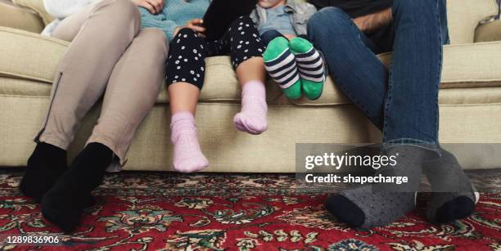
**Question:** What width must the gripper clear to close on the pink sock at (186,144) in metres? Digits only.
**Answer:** 0.06

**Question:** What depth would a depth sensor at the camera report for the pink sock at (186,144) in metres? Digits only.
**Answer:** 1.54

